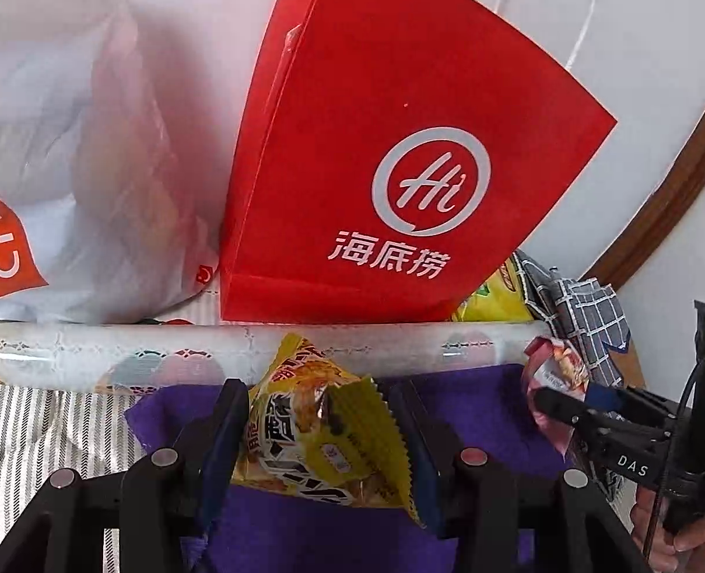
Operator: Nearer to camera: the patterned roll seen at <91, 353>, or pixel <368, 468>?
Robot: Pixel <368, 468>, it seems.
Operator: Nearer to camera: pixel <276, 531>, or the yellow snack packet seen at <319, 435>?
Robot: The yellow snack packet seen at <319, 435>, it seems.
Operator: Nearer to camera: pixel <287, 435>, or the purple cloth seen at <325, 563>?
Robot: Pixel <287, 435>, it seems.
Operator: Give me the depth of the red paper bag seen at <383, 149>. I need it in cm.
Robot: Its depth is about 19.6 cm.
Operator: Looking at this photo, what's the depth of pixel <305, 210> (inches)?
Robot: Maybe 8.6 in.
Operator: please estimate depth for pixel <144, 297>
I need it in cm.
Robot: Depth: 20.5 cm.
